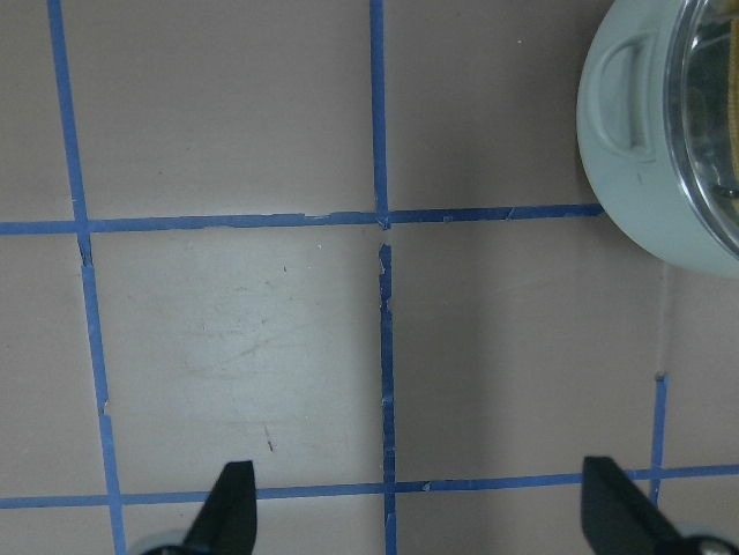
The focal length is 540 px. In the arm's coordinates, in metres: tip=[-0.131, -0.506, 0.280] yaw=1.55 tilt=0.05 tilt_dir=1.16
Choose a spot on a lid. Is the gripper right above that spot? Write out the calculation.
Lid: pixel (717, 43)
Going straight down, the gripper lands at: (374, 303)
Offset right in the image ≈ 0.250 m
Offset up in the image ≈ 0.191 m
Image right, in the arm's axes = (cos(yaw), sin(yaw)) = (cos(1.55), sin(1.55)) = (0.021, 1.000)
Image up, in the arm's axes = (-sin(yaw), cos(yaw)) = (-1.000, 0.021)
Move = offset right * image right + offset up * image up = 0.250 * (0.021, 1.000) + 0.191 * (-1.000, 0.021) = (-0.186, 0.254) m
Target = tip + move = (-0.131, -0.506) + (-0.186, 0.254) = (-0.317, -0.252) m
Length of the move = sqrt((-0.186)^2 + 0.254^2) = 0.315 m
Lined up (within 0.02 m)? 0.315 >= 0.02, so no
